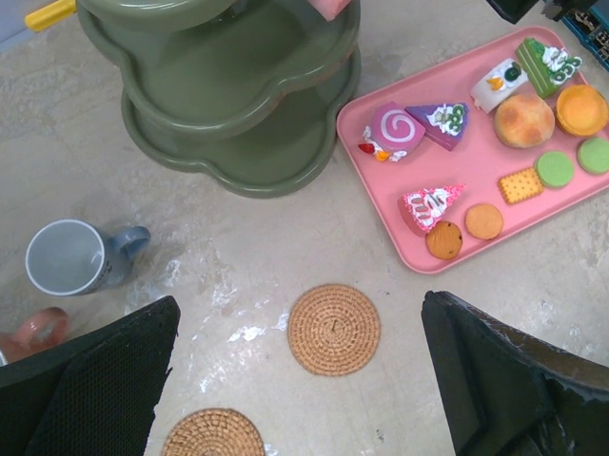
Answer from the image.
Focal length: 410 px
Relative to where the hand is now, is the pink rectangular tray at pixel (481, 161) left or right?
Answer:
right
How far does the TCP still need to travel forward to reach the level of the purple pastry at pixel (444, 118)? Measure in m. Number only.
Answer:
0.316
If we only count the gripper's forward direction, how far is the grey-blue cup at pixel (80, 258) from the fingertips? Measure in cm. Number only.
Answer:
18.1
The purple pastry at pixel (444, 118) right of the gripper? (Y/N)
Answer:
Y.
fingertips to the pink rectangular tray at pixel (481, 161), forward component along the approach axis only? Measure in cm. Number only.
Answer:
30.7
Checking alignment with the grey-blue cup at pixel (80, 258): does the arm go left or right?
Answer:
left
